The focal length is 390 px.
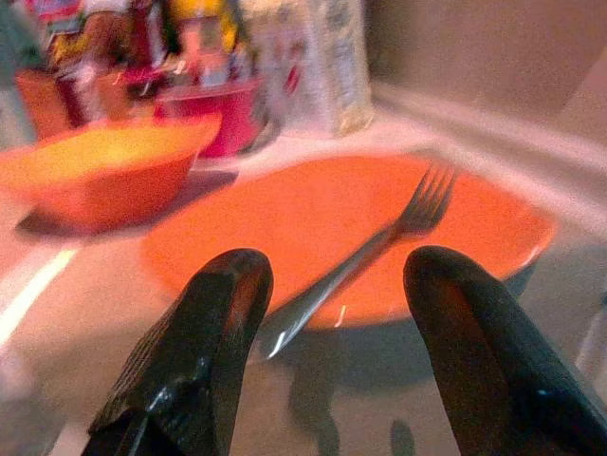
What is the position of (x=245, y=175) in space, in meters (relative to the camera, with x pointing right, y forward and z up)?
(-0.067, 0.423, 0.057)

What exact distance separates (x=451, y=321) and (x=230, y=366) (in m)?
0.044

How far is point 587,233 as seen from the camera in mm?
227

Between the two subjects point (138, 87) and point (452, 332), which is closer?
point (452, 332)

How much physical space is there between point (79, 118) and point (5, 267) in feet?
1.138

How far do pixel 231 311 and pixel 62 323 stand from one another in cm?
20.0

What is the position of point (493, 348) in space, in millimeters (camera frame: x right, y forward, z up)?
(30, 62, -19)

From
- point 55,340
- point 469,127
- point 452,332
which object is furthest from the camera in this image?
point 469,127

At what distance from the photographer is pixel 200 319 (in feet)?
0.221

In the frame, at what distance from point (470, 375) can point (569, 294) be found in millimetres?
212

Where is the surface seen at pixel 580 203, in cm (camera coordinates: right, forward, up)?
(17.8, 24.9, 1.6)

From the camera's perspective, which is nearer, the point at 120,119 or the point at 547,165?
the point at 547,165

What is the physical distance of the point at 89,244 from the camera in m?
0.291

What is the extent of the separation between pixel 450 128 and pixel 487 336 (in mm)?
396

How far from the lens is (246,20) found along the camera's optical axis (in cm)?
51.3

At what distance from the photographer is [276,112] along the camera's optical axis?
56.3 cm

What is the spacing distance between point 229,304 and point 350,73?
0.467m

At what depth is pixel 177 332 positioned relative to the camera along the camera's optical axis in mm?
65

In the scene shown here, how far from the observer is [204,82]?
0.471 m

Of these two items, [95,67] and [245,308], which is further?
[95,67]

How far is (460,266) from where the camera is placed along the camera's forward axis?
0.269ft

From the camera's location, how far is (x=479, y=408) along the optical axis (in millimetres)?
67

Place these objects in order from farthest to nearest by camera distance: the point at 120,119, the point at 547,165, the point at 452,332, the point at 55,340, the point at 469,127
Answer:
the point at 120,119
the point at 469,127
the point at 547,165
the point at 55,340
the point at 452,332
